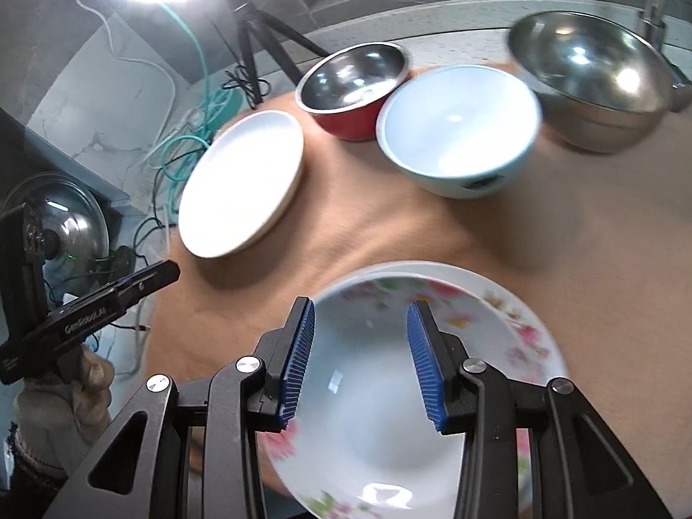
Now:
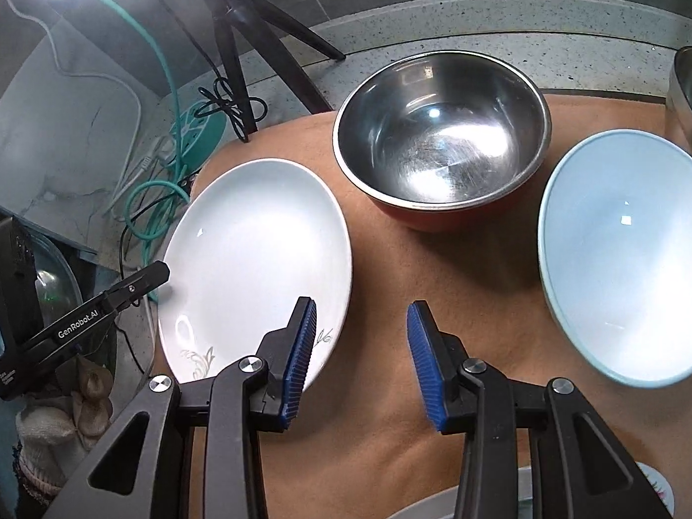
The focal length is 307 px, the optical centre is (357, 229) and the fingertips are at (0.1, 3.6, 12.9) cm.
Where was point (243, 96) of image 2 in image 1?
[254, 78]
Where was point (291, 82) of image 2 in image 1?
[290, 74]
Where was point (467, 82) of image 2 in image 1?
[379, 61]
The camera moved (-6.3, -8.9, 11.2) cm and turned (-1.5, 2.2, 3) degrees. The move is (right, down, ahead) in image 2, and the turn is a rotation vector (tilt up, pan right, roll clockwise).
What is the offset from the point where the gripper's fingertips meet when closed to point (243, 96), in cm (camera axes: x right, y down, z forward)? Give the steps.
Match in image 1: (254, 78)
Lens distortion: too large to triangulate
Depth by eye ≈ 26.1 cm
Right of the camera ≈ -11.0 cm
Down from the camera ≈ -12.8 cm
Offset = (right, down, depth) − fingertips = (-11.0, -12.8, 26.1) − (0.1, 3.6, 12.9) = (-11.1, -16.4, 13.2) cm
Would the fingertips close on that exact spot? no
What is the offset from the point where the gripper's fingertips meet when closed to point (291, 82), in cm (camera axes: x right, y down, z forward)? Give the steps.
Match in image 1: (290, 74)
Lens distortion: too large to triangulate
Depth by eye ≈ 22.5 cm
Right of the camera ≈ -5.4 cm
Down from the camera ≈ -11.9 cm
Offset = (right, down, depth) − fingertips = (-5.4, -11.9, 22.5) − (0.1, 3.6, 12.9) = (-5.5, -15.5, 9.6) cm
Would the fingertips close on that exact spot? no
